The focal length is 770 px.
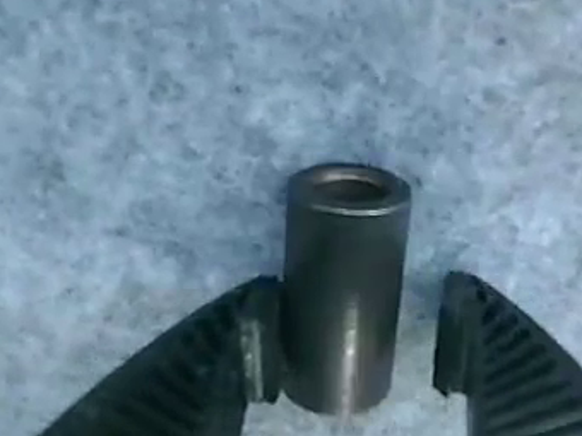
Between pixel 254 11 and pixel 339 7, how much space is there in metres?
0.013

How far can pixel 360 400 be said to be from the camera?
11.8cm

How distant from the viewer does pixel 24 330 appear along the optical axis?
145 millimetres

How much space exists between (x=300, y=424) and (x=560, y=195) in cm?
6.4

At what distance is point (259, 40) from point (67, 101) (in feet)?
0.106

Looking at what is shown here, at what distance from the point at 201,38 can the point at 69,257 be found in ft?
0.149

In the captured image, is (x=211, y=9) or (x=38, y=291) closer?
(x=211, y=9)

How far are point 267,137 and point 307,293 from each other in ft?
0.087

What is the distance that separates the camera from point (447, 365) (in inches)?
4.28

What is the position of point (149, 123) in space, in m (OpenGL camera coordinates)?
(-0.022, 0.015, -0.125)

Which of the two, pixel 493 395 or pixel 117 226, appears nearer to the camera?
pixel 493 395

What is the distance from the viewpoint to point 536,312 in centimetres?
12.9

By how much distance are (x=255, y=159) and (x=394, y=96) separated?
0.081 feet

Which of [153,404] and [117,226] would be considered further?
[117,226]

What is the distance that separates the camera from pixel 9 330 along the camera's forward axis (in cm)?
14.5

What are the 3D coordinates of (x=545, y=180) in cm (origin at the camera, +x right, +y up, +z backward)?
(4.0, 0.6, -11.9)

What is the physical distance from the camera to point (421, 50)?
11.3cm

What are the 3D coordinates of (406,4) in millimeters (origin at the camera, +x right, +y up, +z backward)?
(17, 31, -110)

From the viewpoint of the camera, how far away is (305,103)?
0.392 ft

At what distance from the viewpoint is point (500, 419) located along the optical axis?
0.302 feet

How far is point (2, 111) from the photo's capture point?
12.7cm
